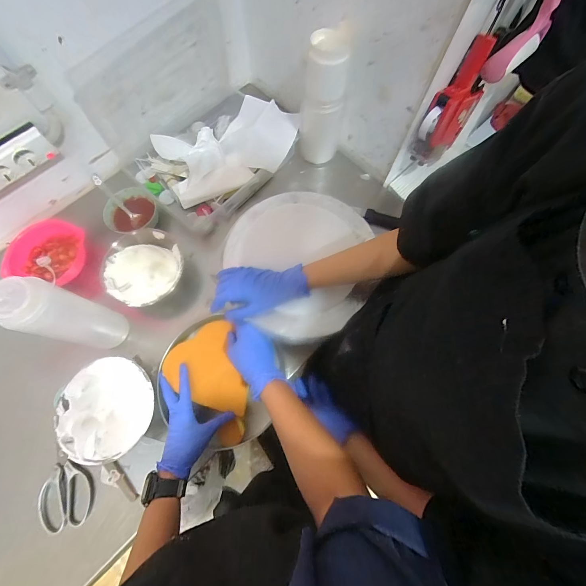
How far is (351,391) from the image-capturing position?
44.0 centimetres

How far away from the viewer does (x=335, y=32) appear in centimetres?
51.3

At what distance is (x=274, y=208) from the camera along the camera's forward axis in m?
0.563

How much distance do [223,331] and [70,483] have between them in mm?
377

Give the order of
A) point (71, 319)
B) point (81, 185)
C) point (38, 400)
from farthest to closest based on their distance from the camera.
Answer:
point (81, 185) > point (38, 400) > point (71, 319)

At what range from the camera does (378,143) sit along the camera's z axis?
0.650 meters

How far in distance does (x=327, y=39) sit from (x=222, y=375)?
642mm

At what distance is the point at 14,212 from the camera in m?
0.648

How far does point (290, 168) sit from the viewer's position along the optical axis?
2.428 feet

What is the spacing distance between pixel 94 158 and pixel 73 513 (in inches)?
28.04

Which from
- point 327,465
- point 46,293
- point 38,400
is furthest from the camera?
point 38,400

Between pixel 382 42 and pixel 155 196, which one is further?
pixel 155 196

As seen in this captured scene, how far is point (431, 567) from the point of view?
25.0 cm

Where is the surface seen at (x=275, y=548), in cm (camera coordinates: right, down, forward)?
(-1.7, 23.3, 29.0)

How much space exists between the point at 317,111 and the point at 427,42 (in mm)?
223

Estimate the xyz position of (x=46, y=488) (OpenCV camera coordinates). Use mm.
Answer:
(-435, 342, 534)

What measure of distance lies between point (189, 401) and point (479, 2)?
0.739 meters

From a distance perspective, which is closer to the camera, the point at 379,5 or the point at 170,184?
the point at 379,5

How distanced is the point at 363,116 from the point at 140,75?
0.489 metres

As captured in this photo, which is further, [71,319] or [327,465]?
[71,319]

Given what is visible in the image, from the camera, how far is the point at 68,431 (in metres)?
0.522

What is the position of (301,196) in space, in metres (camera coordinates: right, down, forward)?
(0.016, -0.191, 0.579)

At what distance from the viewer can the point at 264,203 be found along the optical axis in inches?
22.28
